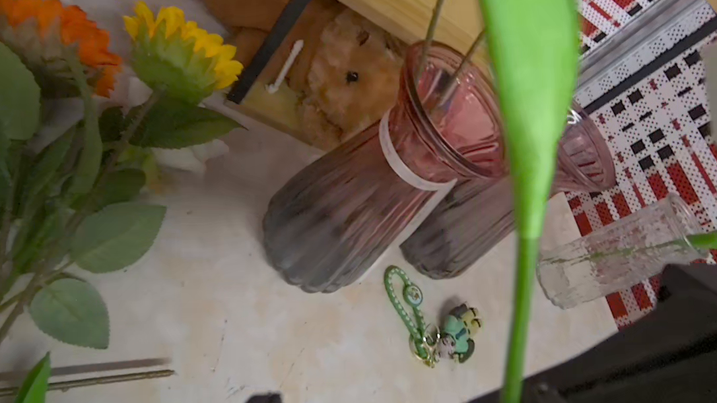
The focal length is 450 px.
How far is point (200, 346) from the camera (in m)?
0.324
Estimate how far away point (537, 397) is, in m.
0.090
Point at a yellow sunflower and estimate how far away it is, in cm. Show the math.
Location: (183, 62)
Endpoints: (152, 88), (196, 24)
Apparent size = sqrt((196 - 152)^2 + (88 - 24)^2) = 78 px
Real size: about 5.7 cm
Depth = focal length * real size / apparent size = 450 * 5.7 / 78 = 32.9 cm
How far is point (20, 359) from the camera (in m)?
0.262
